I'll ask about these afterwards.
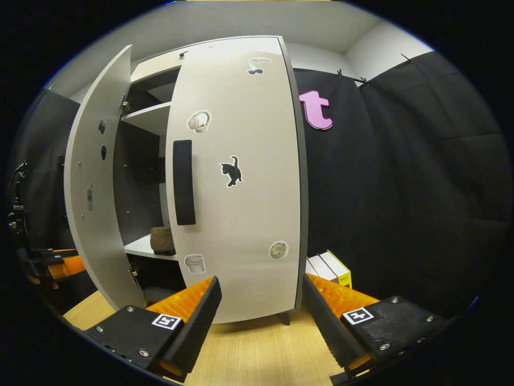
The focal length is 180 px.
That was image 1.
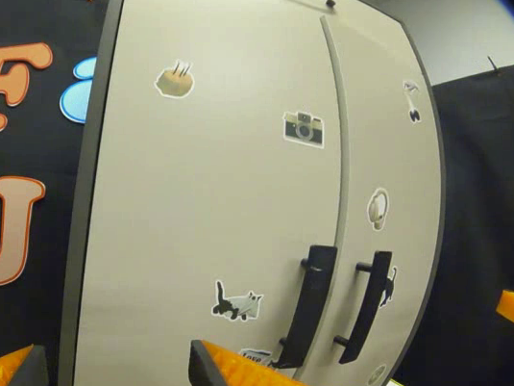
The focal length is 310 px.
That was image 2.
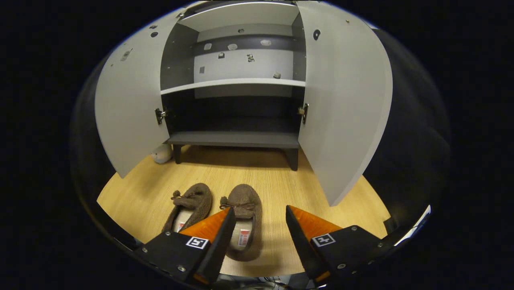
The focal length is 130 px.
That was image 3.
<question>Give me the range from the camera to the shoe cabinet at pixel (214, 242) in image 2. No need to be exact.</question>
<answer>~28 cm</answer>
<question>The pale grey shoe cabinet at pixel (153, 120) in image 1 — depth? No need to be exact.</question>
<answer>~47 cm</answer>
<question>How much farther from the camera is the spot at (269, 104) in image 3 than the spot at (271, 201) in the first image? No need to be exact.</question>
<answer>29 cm</answer>
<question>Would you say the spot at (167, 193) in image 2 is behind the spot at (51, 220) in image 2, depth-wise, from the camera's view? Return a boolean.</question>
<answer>False</answer>
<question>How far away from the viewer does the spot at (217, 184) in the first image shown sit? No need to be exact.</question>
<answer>~31 cm</answer>
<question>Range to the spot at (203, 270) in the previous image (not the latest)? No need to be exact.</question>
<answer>~28 cm</answer>
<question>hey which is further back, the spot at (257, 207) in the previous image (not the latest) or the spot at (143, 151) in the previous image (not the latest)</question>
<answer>The spot at (257, 207) in the previous image (not the latest)</answer>
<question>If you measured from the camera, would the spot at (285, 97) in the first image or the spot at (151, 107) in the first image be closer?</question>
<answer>The spot at (285, 97) in the first image</answer>
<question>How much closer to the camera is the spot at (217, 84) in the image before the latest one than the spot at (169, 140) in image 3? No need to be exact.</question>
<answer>10 cm</answer>
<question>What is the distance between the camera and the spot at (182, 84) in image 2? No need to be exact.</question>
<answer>~28 cm</answer>
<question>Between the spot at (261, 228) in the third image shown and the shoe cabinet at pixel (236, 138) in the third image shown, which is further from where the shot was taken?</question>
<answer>The shoe cabinet at pixel (236, 138) in the third image shown</answer>
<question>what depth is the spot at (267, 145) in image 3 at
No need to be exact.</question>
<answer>~39 cm</answer>
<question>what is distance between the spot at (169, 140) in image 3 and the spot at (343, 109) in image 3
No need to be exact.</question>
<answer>~53 cm</answer>
